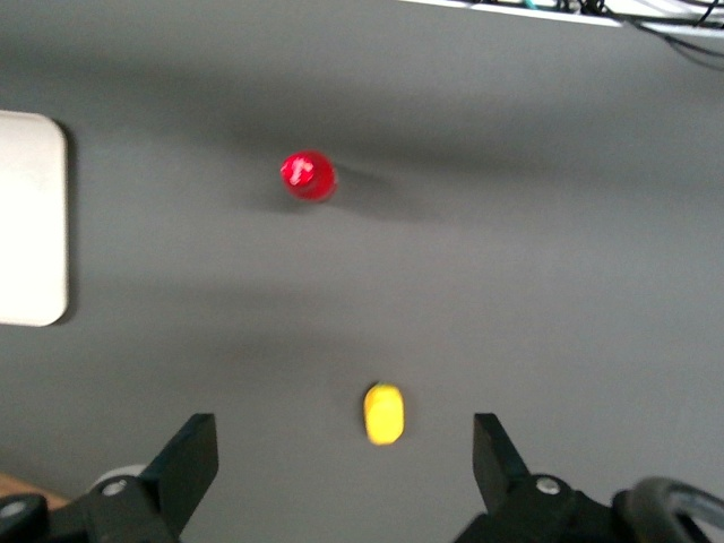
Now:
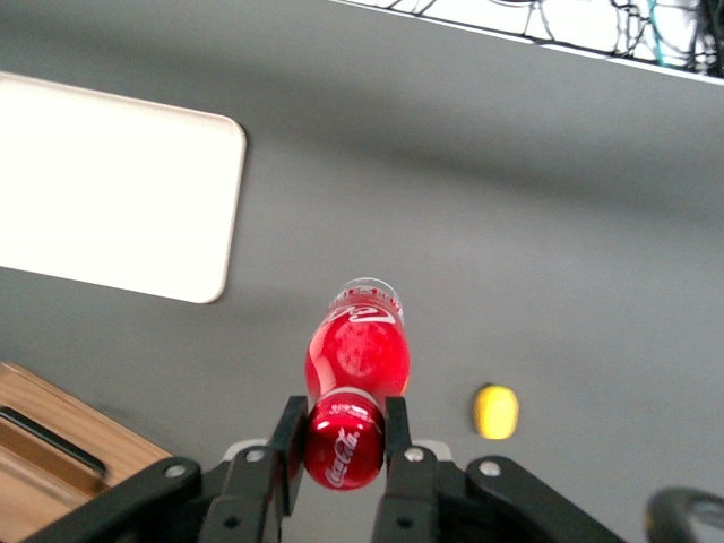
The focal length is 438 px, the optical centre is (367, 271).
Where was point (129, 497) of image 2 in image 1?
on the gripper
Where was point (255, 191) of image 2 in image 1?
[88, 196]
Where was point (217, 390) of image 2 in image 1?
[82, 417]
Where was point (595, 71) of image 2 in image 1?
[454, 21]
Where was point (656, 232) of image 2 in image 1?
[544, 198]
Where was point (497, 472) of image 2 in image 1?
on the gripper
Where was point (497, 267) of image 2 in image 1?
[369, 254]
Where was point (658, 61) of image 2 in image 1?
[526, 3]
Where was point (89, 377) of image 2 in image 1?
out of view
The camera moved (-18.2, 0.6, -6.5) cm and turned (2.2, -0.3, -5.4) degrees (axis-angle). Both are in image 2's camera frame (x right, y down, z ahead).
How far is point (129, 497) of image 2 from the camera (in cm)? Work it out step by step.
In image 1: it moves with the camera, so can't triangulate
Estimated depth ≈ 9.3 cm
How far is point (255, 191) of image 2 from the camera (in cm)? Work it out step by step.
In image 1: (88, 196)
Lens distortion: small
Without the rotation = (88, 196) rotated by (-2.2, 0.3, 5.4) degrees = (101, 188)
Shift in x = 101 − 255 = -154 px
Pixels from centre = 101 − 367 = -266 px
Depth = (focal length × move right − pixels from centre × move ahead) ÷ shift = (438 × (-18.2) − (-266) × (-6.5)) ÷ (-154) = (-7971.6 − 1729) ÷ (-154) = -9700.6 ÷ (-154) = 63.0 cm
